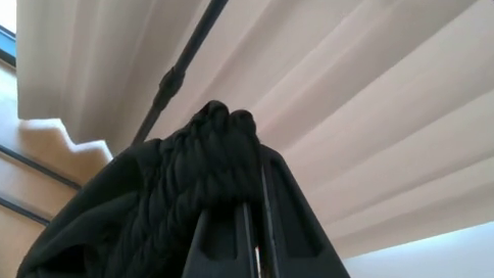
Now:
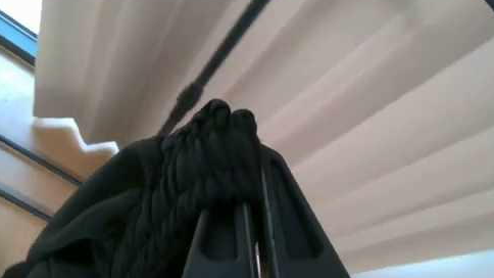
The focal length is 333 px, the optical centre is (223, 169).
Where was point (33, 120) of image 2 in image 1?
[18, 122]
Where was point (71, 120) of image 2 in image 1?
[58, 120]
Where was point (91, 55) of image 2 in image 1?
[73, 51]
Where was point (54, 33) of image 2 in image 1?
[32, 29]
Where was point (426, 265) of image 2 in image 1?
[420, 244]
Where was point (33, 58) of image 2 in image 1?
[14, 59]
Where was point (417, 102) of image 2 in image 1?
[401, 78]
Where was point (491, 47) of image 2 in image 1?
[470, 16]
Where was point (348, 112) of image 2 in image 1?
[333, 93]
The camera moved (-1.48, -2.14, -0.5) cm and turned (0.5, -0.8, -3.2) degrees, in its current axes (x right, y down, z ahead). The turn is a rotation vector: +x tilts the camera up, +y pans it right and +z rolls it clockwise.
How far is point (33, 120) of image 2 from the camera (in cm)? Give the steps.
Match in image 1: (18, 122)
Lens distortion: small
Corrected for the turn = (18, 122) rotated by (-0.5, 0.8, 3.2) degrees = (27, 114)
Shift in x = 27 - 33 = -6 px, too small to triangulate
Depth by eye ≈ 118.3 cm
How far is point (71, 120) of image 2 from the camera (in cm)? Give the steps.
Match in image 1: (58, 120)
Lens distortion: small
Corrected for the turn = (58, 120) rotated by (-0.5, 0.8, 3.2) degrees = (67, 114)
Shift in y = 114 - 120 = -6 px, too small to triangulate
Depth by eye ≈ 122.2 cm
